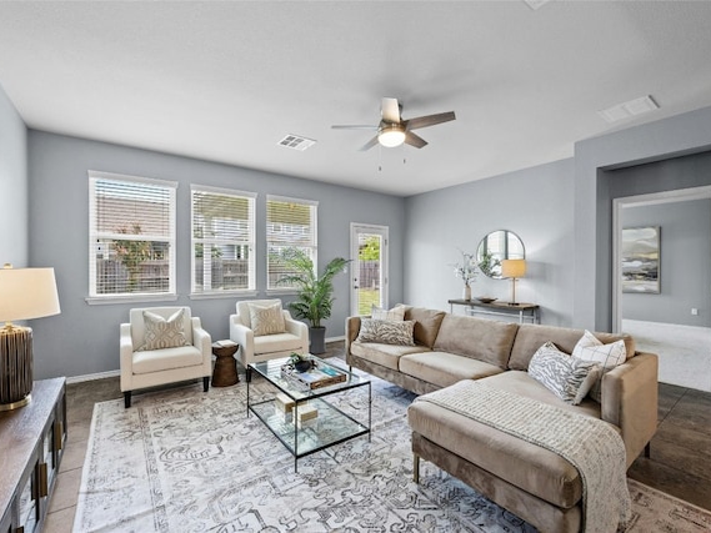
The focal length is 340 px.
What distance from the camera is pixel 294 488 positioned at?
6.67 feet

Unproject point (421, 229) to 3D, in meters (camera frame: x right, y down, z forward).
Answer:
(1.30, -0.74, 6.77)

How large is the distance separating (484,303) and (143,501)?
4.64 meters

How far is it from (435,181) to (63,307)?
5512mm

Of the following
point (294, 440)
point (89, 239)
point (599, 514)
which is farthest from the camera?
point (89, 239)

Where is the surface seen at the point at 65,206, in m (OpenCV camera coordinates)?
(-3.30, -0.68, 3.72)

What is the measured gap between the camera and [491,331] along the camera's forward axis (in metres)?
3.17

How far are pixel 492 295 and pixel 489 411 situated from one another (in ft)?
13.2

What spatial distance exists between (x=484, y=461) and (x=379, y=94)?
2.75 m

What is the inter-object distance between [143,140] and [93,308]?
6.76 feet

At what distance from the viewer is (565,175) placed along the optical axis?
15.7 feet

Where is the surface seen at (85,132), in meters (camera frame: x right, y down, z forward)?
(-2.99, -1.48, 3.63)

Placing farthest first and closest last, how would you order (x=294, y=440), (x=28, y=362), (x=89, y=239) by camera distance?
(x=89, y=239) → (x=294, y=440) → (x=28, y=362)

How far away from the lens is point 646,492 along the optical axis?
2081 mm

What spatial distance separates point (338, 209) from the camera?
19.8 feet

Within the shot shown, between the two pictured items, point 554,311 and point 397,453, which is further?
point 554,311

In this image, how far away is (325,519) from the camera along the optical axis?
179 cm

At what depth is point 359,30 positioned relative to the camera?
2137mm

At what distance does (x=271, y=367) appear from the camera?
118 inches

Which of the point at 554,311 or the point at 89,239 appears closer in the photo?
the point at 89,239

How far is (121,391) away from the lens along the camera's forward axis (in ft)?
10.4

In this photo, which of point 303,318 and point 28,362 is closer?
point 28,362

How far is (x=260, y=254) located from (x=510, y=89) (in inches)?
148
